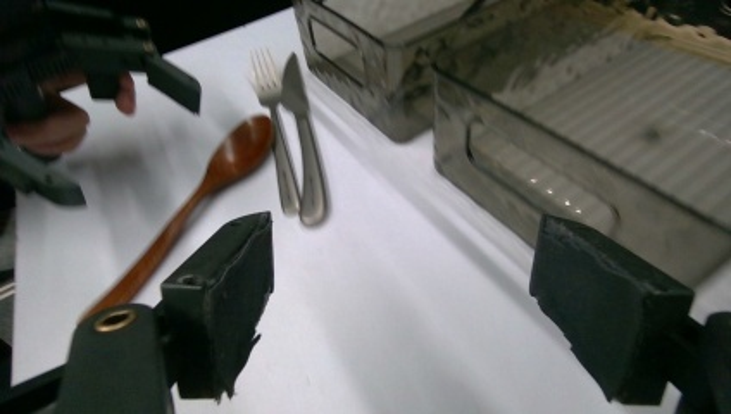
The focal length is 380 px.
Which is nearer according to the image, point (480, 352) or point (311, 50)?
point (480, 352)

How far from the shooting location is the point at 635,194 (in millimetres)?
134

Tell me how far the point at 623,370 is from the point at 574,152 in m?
0.100

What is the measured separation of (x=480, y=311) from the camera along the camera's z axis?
0.186 m

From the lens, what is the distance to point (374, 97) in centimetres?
26.5

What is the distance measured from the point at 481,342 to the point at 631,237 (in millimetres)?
78

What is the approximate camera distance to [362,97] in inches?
11.14

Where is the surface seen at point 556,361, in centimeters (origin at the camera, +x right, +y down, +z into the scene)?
(8.5, 6.9, 16.7)

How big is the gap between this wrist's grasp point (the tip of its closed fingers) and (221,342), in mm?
60

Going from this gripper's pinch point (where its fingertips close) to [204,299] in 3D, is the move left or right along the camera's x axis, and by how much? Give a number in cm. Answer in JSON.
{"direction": "left", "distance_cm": 3.6}

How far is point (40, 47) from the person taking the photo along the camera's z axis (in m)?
0.218

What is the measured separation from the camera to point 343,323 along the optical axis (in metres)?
0.193

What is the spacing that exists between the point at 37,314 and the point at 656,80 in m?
0.453

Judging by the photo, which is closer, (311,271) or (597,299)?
(597,299)

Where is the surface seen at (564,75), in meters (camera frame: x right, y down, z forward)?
(0.154, -0.102, 0.288)

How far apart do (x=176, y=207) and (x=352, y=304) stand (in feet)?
0.504

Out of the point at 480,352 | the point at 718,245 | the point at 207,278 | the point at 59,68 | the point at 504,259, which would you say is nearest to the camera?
the point at 207,278

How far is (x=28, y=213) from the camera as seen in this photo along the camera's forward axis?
286mm

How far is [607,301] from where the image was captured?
0.072m

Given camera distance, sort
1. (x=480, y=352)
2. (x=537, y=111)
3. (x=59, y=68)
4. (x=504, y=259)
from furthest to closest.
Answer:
(x=537, y=111)
(x=59, y=68)
(x=504, y=259)
(x=480, y=352)

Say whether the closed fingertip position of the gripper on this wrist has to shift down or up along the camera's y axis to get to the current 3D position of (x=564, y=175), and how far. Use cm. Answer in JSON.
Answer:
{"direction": "up", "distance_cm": 2.0}

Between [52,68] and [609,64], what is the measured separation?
0.398 meters

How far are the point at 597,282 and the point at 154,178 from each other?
0.305 m

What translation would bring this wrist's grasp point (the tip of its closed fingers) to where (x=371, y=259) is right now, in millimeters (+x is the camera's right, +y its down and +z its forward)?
(-5, 24, 102)

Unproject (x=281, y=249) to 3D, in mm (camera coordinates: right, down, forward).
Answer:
(-51, 26, 229)

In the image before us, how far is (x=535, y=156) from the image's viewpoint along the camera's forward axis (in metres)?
0.167

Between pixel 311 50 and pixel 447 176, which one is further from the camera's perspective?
pixel 311 50
